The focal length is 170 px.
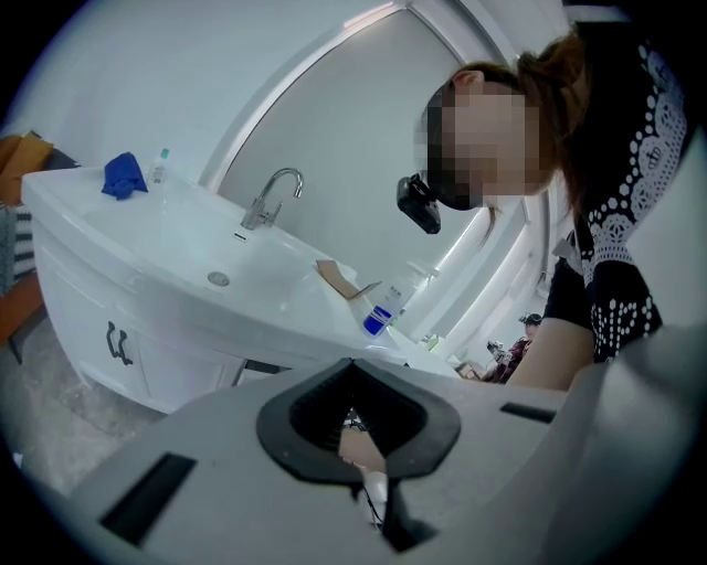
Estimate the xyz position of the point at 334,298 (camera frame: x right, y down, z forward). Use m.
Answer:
(-0.057, 0.062, 0.537)

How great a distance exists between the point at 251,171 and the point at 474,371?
11.312 feet

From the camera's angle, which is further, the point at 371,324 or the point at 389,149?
the point at 389,149

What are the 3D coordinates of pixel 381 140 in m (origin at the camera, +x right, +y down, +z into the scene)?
(0.161, -0.745, 0.735)

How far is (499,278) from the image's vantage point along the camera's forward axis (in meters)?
1.786

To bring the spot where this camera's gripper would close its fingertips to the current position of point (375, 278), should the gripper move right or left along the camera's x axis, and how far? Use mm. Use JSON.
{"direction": "right", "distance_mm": 157}

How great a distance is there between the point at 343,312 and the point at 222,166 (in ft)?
2.637

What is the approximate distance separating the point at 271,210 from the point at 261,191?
3.98 inches

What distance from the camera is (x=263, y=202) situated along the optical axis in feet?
1.668

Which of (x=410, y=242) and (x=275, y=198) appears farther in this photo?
(x=410, y=242)

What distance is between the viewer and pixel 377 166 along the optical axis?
2.619 ft

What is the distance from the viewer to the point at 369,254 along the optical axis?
105.7cm

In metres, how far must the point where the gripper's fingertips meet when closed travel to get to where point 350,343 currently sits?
0.220

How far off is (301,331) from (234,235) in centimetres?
43.6

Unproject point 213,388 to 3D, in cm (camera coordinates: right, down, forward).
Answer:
(-34.7, 27.7, 30.4)

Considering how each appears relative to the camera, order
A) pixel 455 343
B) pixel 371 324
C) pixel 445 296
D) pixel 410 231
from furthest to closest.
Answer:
pixel 455 343
pixel 445 296
pixel 410 231
pixel 371 324

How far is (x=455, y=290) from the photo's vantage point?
131.3 centimetres

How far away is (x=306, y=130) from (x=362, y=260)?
782 mm

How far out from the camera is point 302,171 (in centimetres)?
69.8

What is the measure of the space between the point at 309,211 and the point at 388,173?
0.488 m

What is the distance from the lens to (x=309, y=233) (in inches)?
33.78

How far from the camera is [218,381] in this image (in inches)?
11.69

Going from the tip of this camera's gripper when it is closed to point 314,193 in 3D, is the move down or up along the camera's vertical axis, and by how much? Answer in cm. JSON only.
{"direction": "up", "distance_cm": 48.2}

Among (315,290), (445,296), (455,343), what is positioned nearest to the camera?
(315,290)

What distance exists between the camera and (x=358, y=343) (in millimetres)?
337

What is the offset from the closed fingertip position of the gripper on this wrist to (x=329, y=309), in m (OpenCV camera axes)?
(-0.069, 0.030, 0.348)
